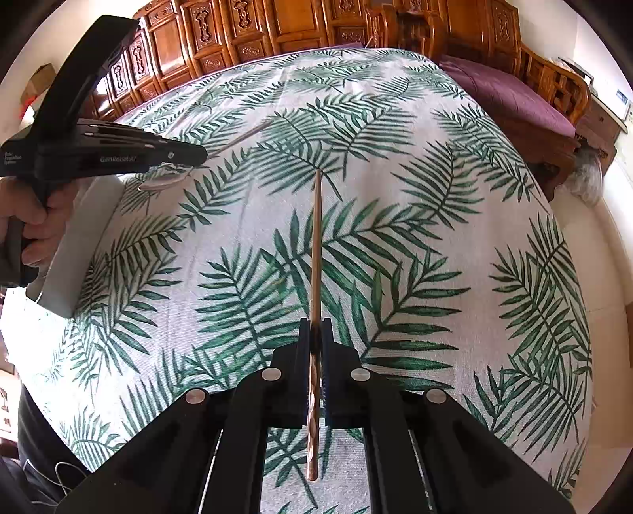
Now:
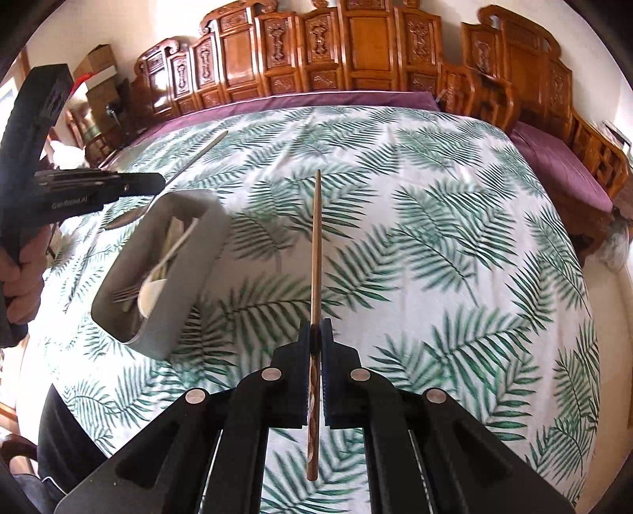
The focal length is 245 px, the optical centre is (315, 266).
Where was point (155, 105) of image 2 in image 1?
[99, 110]
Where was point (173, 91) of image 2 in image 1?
[113, 92]
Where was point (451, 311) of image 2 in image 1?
[302, 210]
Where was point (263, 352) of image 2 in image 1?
[124, 288]
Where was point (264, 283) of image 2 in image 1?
[134, 228]
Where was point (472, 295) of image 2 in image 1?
[335, 189]
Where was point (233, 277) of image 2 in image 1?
[116, 230]
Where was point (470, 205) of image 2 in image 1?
[353, 110]
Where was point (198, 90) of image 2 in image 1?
[135, 86]
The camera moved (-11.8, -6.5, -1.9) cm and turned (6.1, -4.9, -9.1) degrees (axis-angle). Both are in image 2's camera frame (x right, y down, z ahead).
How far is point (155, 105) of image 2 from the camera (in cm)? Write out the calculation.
Match in image 1: (99, 110)
Lens distortion: too large to triangulate
Depth ~ 120.0 cm
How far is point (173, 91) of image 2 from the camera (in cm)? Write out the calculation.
Match in image 1: (113, 92)
Lens distortion: too large to triangulate
Depth ~ 111.0 cm
